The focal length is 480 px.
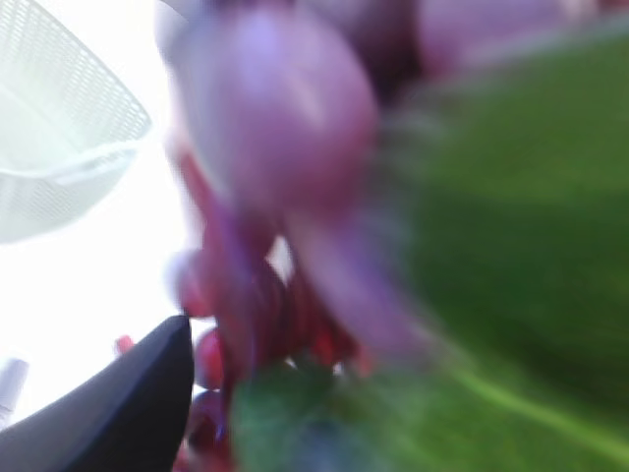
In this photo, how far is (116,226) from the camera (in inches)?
16.83

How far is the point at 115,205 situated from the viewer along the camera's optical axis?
443 millimetres

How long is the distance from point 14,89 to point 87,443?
19.17 inches

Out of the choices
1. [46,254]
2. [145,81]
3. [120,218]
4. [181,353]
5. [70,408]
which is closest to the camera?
[70,408]

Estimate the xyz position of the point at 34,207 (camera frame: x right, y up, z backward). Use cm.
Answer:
(-19.5, 0.8, -34.0)

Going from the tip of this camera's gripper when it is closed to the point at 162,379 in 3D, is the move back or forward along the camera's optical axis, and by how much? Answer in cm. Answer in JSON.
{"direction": "back", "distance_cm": 2.3}

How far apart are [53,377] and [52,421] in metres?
0.29

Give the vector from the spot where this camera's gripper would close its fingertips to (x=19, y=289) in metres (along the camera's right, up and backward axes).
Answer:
(-0.214, -0.018, -0.228)

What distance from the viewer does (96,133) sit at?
0.44m

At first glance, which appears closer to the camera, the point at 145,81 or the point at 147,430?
the point at 147,430

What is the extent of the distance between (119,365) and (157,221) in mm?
381

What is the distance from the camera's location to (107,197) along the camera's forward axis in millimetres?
422

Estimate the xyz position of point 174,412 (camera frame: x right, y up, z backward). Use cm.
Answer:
(-3.0, -4.1, -10.5)

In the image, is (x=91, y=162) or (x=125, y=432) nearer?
(x=125, y=432)

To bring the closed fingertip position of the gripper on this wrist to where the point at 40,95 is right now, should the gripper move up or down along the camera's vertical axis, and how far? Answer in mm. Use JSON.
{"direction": "up", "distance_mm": 147}

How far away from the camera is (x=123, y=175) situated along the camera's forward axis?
0.40 metres

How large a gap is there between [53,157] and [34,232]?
9.4 cm

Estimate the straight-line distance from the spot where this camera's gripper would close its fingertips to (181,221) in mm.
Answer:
376

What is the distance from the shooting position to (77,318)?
35.7 centimetres

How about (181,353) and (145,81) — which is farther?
(145,81)

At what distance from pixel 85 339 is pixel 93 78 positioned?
226mm

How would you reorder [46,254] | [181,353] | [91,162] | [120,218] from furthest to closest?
[120,218], [46,254], [91,162], [181,353]

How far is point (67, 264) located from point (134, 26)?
1.330ft

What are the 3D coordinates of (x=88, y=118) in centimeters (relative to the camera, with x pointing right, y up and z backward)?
(-20.5, 9.2, -44.2)

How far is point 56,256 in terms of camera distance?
1.248 feet

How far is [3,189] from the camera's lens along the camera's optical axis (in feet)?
1.01

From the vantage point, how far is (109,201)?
0.44 metres
